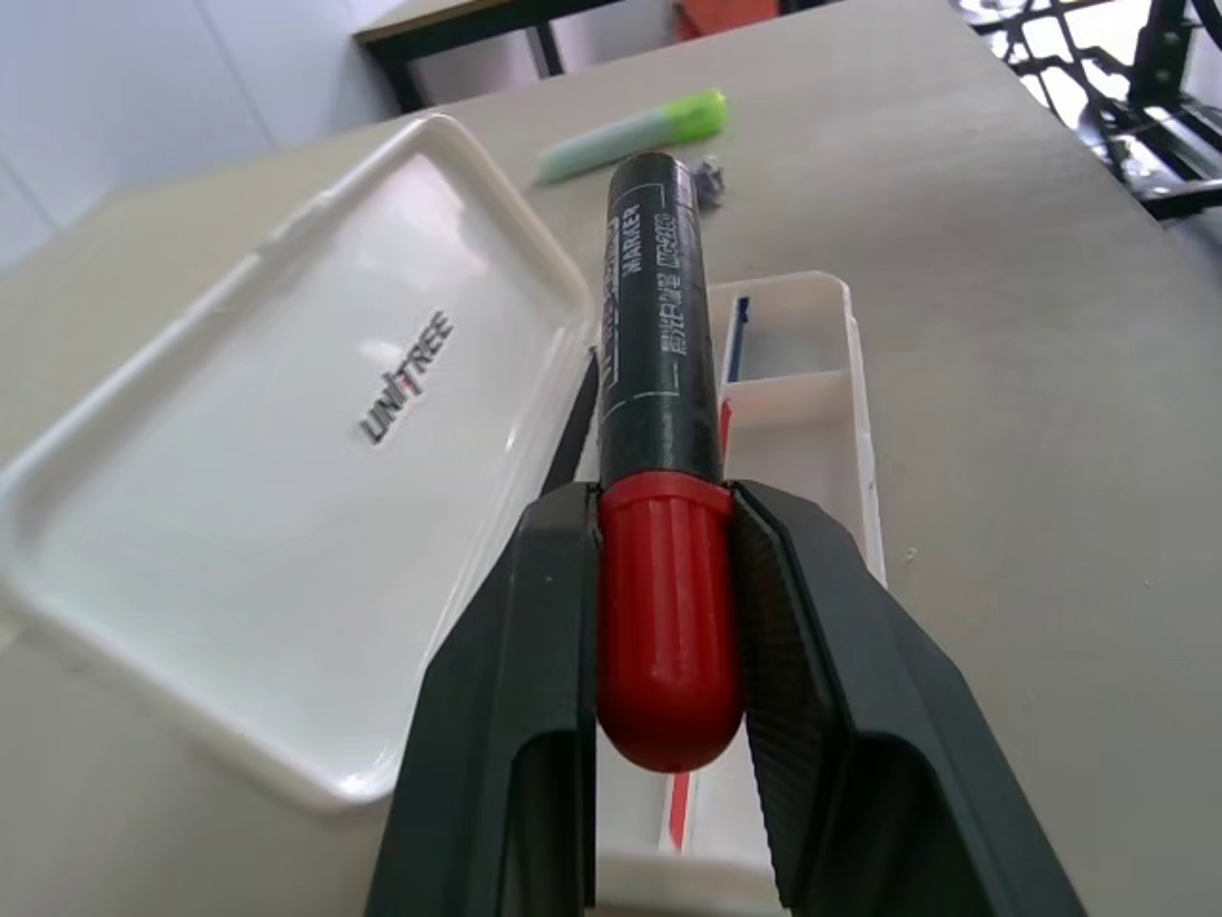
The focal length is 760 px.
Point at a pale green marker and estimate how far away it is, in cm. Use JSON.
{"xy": [690, 119], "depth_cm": 42.1}
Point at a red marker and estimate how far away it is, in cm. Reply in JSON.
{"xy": [669, 654], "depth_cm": 7.8}
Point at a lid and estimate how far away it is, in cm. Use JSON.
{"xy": [260, 524], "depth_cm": 14.7}
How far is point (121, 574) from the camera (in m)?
0.12
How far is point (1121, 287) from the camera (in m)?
0.24
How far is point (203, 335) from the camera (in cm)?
14.6
